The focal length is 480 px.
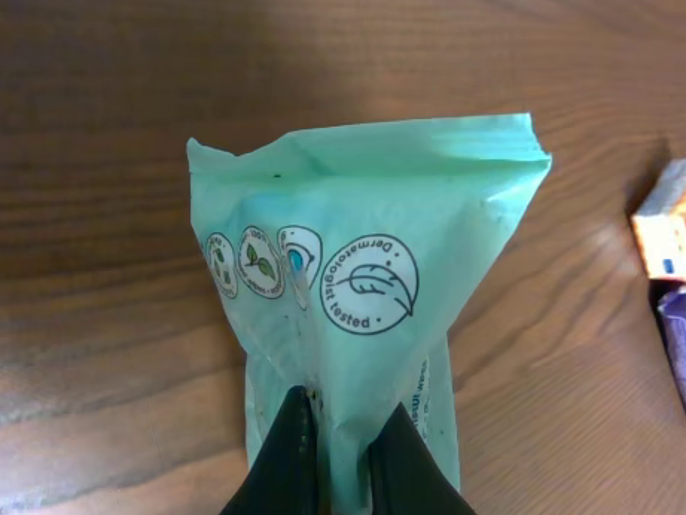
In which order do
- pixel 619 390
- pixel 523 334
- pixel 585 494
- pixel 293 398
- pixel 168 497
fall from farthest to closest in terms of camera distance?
pixel 619 390 > pixel 585 494 > pixel 523 334 > pixel 168 497 > pixel 293 398

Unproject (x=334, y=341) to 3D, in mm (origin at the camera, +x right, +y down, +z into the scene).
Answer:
(-2, 14, 78)

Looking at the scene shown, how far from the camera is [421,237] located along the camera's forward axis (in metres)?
0.079

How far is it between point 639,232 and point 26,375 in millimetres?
345

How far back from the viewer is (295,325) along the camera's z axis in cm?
9.0

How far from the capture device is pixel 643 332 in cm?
33.1

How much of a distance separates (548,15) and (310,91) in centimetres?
17.8

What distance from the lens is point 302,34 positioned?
7.29 inches

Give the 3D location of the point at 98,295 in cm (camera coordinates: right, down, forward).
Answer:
(-7.4, 1.1, 14.4)

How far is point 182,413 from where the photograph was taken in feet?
0.516

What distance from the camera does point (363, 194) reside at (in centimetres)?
8.1

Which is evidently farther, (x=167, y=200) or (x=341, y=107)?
(x=341, y=107)

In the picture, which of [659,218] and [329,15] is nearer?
[329,15]

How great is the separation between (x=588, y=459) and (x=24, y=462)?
0.290m

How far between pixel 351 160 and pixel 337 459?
0.051 meters

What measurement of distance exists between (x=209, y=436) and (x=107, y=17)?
0.139 m

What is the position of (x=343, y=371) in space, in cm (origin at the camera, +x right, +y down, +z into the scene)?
(0.0, 1.8, 7.8)

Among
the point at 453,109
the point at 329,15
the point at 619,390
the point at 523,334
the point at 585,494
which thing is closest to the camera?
the point at 329,15

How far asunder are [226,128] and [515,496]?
8.99 inches

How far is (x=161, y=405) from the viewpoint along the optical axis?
6.03 inches

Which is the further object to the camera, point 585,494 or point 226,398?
point 585,494

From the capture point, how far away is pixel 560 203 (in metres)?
0.280

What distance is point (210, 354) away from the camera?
0.163 meters
